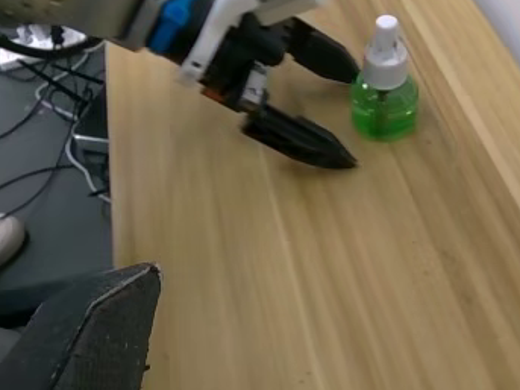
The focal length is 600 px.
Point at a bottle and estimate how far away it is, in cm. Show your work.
Location: (384, 91)
Endpoints: (384, 15), (384, 140)
Span in pixels = 140 - 15 = 125 px
Physical span: about 7.7 cm
Distance = focal length * physical span / span in pixels = 600 * 7.7 / 125 = 37.0 cm
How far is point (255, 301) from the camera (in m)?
0.32
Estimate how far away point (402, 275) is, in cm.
32.2
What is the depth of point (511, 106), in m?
0.40
